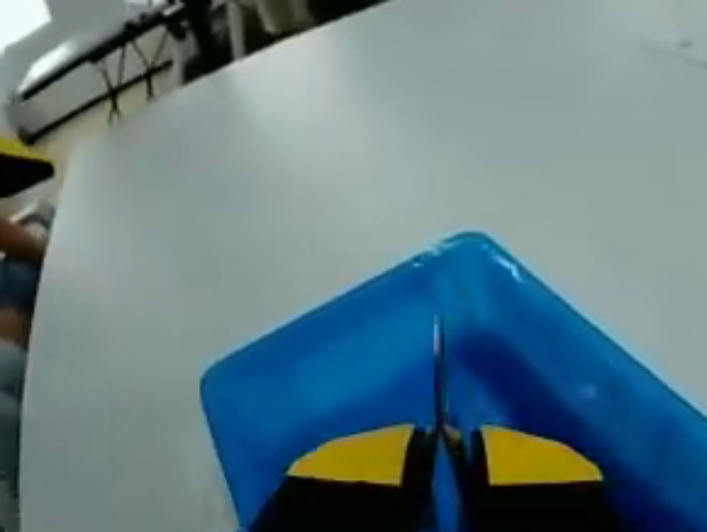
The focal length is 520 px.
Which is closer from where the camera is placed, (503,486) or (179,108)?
(503,486)

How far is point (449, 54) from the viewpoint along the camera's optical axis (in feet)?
1.557

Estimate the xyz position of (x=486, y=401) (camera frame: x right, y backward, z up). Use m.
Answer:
(0.050, -0.194, -0.055)

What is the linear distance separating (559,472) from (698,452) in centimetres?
6.2

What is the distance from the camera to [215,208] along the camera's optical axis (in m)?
0.379

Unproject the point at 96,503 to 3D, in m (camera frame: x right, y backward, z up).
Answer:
(-0.128, -0.211, -0.120)

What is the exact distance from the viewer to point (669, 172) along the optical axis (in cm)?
25.7

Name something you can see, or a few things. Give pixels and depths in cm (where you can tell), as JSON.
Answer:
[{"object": "container", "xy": [642, 413], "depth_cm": 13.0}, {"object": "tweezers", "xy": [440, 384]}]

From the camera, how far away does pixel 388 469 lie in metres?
0.087

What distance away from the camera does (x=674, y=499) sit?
128 millimetres

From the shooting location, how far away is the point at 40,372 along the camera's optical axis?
0.296m

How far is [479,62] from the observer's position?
0.444 m

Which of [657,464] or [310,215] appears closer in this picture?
[657,464]

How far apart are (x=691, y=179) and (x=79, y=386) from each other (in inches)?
14.96

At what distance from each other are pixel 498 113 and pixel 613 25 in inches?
8.30

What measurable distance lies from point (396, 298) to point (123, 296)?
220 mm

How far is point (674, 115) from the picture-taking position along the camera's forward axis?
294 mm

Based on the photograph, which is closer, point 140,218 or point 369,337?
point 369,337
